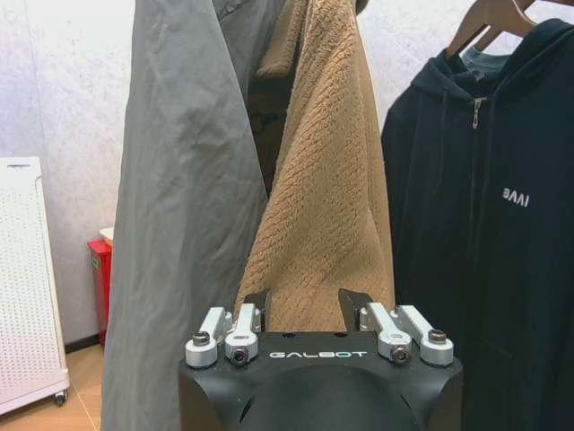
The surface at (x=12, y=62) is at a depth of 1.56 m.
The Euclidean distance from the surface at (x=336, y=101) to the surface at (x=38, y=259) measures 1.63 m.
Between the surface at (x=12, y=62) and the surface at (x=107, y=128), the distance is 0.46 m.
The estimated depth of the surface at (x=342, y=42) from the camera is 0.19 m.
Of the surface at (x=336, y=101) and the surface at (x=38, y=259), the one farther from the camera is the surface at (x=38, y=259).
